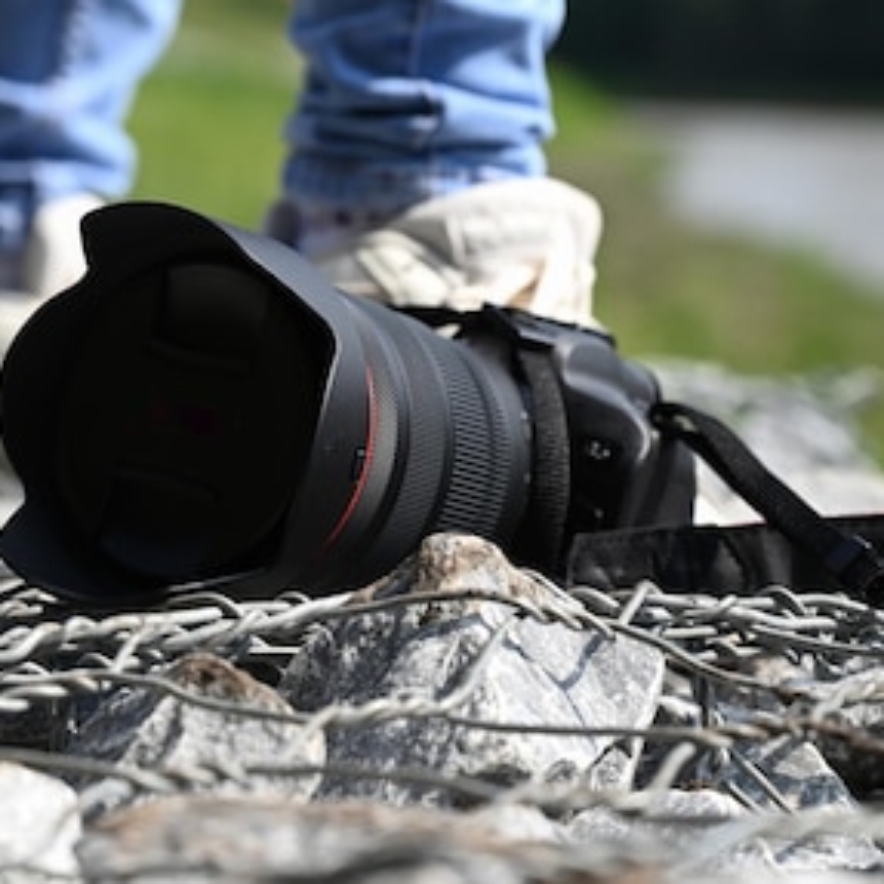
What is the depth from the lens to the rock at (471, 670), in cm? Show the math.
Edge pixels: (284, 670), (666, 670)
Physical size parallel to the image plane: about 14.7 cm
Apparent size = 666 - 284 = 382 px
Focal length: about 5800 px
Distance from the camera = focal length * physical size / apparent size = 5800 * 14.7 / 382 = 223.2 cm
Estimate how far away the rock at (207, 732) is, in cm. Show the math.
Edge pixels: (67, 747), (322, 734)
Physical size parallel to the image plane: about 9.6 cm
Apparent size = sqrt((322 - 67)^2 + (747 - 734)^2) = 255 px
Distance from the camera = focal length * physical size / apparent size = 5800 * 9.6 / 255 = 218.4 cm
